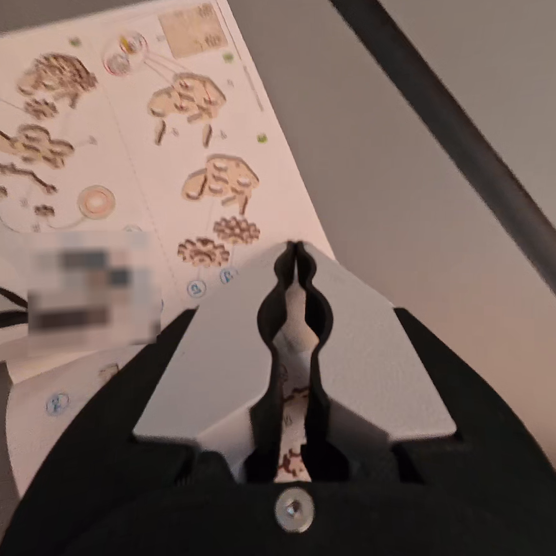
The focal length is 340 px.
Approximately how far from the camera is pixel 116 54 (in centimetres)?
16.6

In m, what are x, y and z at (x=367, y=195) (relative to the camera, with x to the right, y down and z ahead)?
(0.045, -0.041, 0.162)

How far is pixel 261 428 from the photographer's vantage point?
73 millimetres

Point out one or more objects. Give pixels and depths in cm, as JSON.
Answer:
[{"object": "dark metal bar", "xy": [463, 156], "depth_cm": 16.7}]

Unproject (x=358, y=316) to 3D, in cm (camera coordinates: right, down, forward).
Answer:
(2.3, 1.1, 9.2)

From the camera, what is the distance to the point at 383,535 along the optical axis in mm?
47

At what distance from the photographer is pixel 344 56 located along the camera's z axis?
0.568 feet

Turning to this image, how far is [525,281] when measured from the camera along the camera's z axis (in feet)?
0.517

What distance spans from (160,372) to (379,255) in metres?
0.113

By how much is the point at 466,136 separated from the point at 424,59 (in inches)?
1.90

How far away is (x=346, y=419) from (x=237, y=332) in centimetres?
3.5

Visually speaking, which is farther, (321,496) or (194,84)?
(194,84)

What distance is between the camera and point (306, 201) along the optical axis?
156mm

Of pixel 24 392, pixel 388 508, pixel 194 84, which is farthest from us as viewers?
pixel 194 84

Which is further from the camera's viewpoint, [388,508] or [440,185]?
[440,185]

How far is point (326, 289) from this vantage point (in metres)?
0.103

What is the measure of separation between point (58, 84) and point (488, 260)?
0.722 ft

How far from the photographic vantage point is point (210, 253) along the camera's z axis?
0.145 meters
